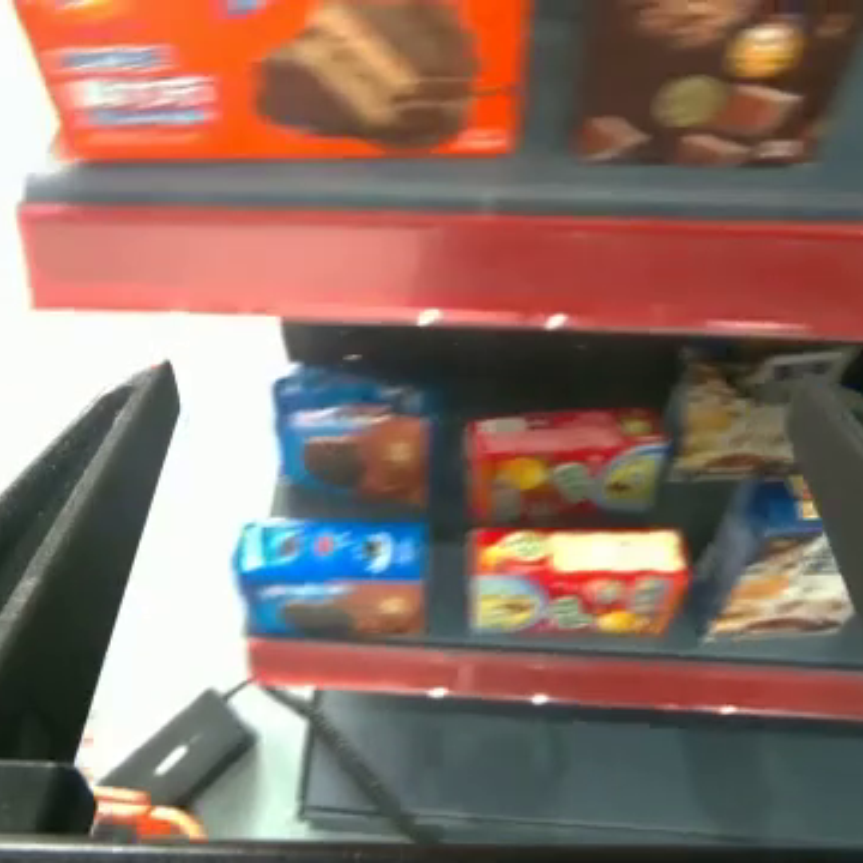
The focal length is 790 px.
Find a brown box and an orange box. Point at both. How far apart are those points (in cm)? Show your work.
Brown box: pixel (715, 73), depth ~ 25.4 cm
Orange box: pixel (188, 80), depth ~ 26.7 cm
Difference across the image ~ 17.6 cm
Depth difference = 26.7 - 25.4 = 1.3 cm
Straight-line distance = sqrt(difference across the image**2 + depth difference**2) = sqrt(17.6**2 + 1.3**2) = 17.6 cm
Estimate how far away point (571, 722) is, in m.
0.97
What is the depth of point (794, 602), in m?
0.55
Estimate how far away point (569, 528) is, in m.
0.67
